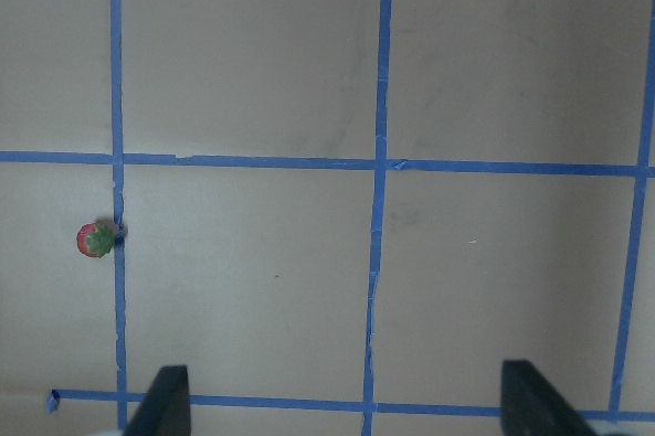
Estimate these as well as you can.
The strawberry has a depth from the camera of 45.7 cm.
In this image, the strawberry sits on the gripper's left.
